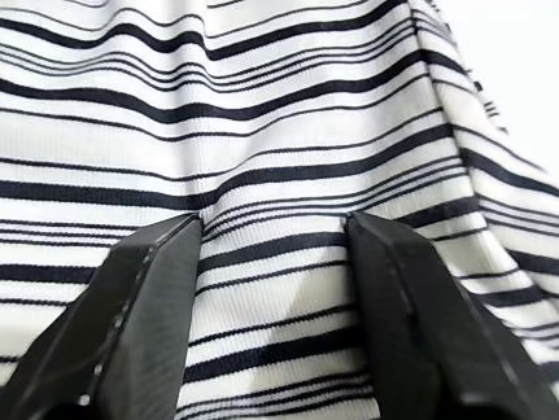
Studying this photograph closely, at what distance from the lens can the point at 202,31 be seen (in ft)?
0.389

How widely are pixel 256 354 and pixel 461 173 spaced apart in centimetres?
6.7

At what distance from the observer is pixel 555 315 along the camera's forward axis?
9.3 cm

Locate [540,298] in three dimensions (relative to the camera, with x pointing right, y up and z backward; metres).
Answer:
(0.061, -0.021, -0.093)

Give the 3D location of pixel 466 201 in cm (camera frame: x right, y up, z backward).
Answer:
(4.6, 0.2, -9.8)

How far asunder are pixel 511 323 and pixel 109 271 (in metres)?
0.088

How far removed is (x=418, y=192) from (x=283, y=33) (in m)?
0.065

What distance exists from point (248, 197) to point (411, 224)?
0.144 feet

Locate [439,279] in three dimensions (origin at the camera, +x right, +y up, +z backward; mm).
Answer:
(27, -12, -67)

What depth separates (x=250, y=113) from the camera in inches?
4.55

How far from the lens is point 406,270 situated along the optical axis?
0.069 metres

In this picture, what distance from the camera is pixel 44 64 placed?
0.109m

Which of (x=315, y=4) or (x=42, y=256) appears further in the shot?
(x=315, y=4)

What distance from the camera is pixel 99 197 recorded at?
9.9 cm

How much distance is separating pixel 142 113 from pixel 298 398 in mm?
83

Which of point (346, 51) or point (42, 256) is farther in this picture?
point (346, 51)

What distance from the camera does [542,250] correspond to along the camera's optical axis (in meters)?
0.096

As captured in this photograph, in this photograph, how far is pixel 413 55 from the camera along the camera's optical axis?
0.113 m

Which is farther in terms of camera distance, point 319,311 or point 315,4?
point 315,4

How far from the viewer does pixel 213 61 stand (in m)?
0.119

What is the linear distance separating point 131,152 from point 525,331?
105 mm
